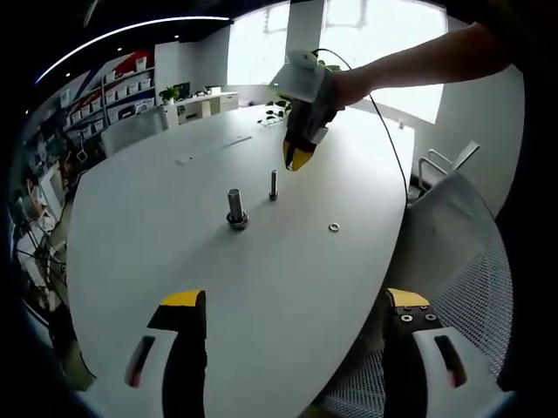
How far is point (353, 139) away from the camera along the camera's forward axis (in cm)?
73.8

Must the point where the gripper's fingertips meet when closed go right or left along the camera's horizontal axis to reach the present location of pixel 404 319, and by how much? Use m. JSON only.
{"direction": "right", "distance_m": 0.055}

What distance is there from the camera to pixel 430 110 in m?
1.37

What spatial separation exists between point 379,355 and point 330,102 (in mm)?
347

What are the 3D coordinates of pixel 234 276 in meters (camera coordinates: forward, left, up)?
(0.232, 0.072, -0.086)

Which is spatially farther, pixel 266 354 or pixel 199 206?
pixel 199 206

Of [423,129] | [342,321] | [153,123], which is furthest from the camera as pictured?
[423,129]

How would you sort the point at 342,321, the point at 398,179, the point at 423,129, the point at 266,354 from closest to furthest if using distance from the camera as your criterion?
the point at 266,354, the point at 342,321, the point at 398,179, the point at 423,129

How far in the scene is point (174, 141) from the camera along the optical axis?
2.114ft

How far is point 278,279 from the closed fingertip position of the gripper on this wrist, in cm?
12.4

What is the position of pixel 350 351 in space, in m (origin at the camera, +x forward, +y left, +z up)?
(0.162, -0.072, -0.162)

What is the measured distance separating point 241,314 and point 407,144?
3.583 feet

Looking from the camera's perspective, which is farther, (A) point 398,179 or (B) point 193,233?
(A) point 398,179

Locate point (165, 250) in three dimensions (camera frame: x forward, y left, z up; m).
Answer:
(0.249, 0.202, -0.061)

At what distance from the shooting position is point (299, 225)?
12.42 inches

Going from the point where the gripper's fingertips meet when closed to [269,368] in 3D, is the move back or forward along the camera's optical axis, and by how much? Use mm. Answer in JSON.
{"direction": "forward", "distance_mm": 28}

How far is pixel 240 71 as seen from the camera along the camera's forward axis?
2.52 m

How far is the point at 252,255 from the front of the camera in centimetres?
26.1

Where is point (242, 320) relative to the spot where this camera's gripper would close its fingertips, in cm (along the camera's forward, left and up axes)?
(7.1, 5.7, -6.9)

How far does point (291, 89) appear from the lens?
0.21 m

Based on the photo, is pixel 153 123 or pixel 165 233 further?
pixel 153 123

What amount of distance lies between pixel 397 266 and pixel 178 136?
3.088 feet

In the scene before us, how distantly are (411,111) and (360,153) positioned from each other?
1.76 meters

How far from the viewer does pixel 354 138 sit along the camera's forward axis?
755mm

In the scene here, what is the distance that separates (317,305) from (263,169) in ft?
1.16

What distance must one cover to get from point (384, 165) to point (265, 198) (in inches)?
17.59

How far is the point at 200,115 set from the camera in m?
2.36
